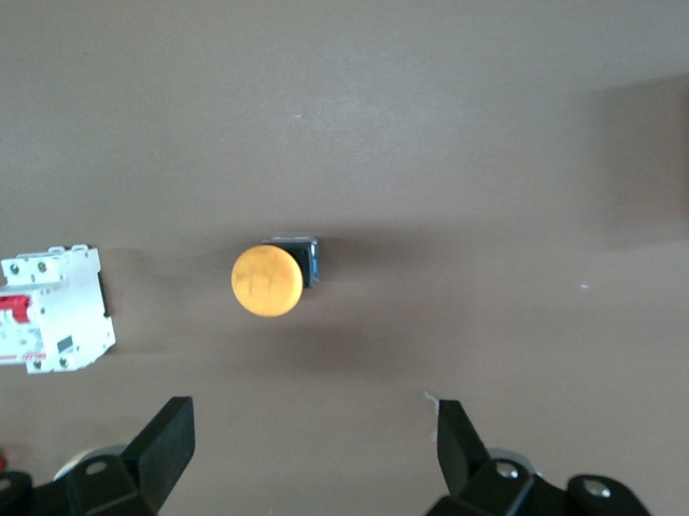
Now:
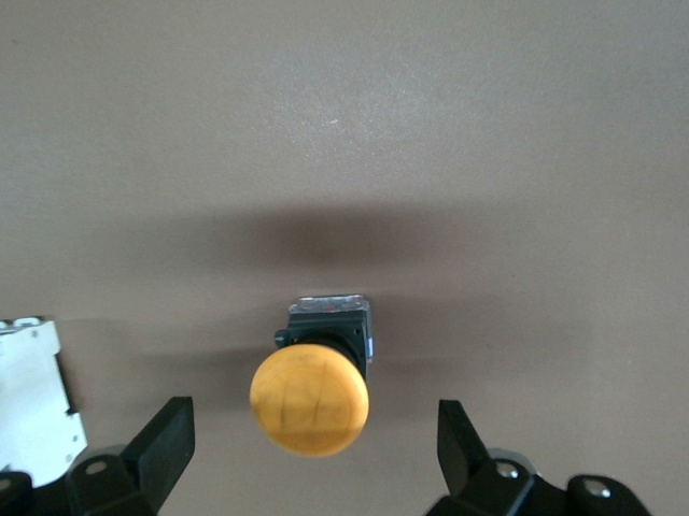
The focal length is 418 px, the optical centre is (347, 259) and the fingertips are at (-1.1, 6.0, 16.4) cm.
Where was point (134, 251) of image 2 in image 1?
[157, 200]
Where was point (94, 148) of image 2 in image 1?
[133, 128]
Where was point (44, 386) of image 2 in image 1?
[91, 292]
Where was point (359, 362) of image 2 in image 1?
[302, 267]
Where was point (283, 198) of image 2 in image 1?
[262, 167]
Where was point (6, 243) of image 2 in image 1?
[69, 192]
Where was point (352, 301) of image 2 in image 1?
[306, 239]
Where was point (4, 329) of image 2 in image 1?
[64, 251]
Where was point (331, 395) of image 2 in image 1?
[279, 275]
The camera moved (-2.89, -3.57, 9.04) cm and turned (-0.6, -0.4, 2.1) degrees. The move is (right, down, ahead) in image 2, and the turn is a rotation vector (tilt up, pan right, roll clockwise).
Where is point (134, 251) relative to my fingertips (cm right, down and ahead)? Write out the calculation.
In image 1: (157, 200)
Lens distortion: small
With the camera's turn undone = (157, 200) rotated by (0.6, 0.4, -2.1) degrees = (158, 203)
Shift in y = 203 - 251 = -48 px
Pixels from centre = 203 - 259 = -56 px
Depth = (focal length × move down - pixels from centre × move ahead) / shift = (418 × (-3.57) - (-56) × 9.04) / (-48) = (-1492.26 - (-506.24)) / (-48) = -986.02 / (-48) = 20.5 cm
Right of the camera = (x - centre x) × depth / focal length = (134 - 347) × 20.5 / 418 = -10.4 cm
Down from the camera = (y - centre y) × depth / focal length = (251 - 259) × 20.5 / 418 = -0.4 cm
From the fingertips = (right, down, depth) - fingertips = (-10.4, -0.4, 20.5) - (-1.1, 6.0, 16.4) = (-9.3, -6.4, 4.1) cm
Between the fingers? no
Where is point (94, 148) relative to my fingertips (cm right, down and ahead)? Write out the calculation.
In image 1: (133, 128)
Lens distortion: small
With the camera's turn undone = (133, 128) rotated by (0.6, 0.4, -2.1) degrees = (131, 132)
Shift in x = 131 - 94 = 37 px
Pixels from centre = 131 - 347 = -216 px
Depth = (focal length × move right - pixels from centre × move ahead) / shift = (418 × (-2.89) - (-216) × 9.04) / 37 = (-1208.02 - (-1952.64)) / 37 = 744.62 / 37 = 20.1 cm
Right of the camera ≈ -12.4 cm
Down from the camera ≈ -5.4 cm
From the fingertips = (right, down, depth) - fingertips = (-12.4, -5.4, 20.1) - (-1.1, 6.0, 16.4) = (-11.3, -11.4, 3.7) cm
Between the fingers? no
